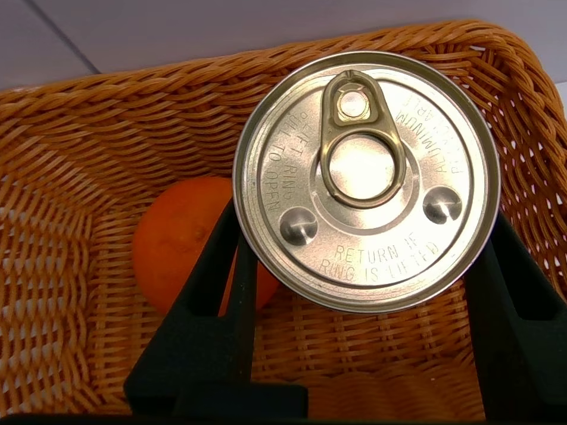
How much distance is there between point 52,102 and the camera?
20.2 centimetres

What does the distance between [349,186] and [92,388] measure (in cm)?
21.1

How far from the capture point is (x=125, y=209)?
0.900ft

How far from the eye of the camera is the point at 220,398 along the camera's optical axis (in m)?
0.066

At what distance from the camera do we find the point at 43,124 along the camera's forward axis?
214 millimetres

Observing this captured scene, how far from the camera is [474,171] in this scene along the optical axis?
0.097 m

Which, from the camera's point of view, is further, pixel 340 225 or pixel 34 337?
pixel 34 337

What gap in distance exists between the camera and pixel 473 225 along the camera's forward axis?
0.094 metres

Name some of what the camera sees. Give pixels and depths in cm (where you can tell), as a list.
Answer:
- orange wicker basket [556, 194]: 16.4 cm
- ring-pull lid [365, 182]
- can [363, 228]: 9.6 cm

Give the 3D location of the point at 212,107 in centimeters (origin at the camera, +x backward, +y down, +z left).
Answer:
(-21.5, -5.7, 3.7)

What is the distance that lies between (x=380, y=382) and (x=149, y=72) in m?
0.200

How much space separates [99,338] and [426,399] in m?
0.188

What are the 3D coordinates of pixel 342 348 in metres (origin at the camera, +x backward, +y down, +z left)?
(-0.224, 0.080, -0.035)

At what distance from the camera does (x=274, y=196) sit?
101 millimetres

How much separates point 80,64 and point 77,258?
0.118 meters

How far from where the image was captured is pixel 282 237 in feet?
0.321

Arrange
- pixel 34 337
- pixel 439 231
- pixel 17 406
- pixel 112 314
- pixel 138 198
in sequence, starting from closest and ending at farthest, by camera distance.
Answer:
pixel 439 231
pixel 17 406
pixel 34 337
pixel 112 314
pixel 138 198

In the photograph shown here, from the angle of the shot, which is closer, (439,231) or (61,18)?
(439,231)
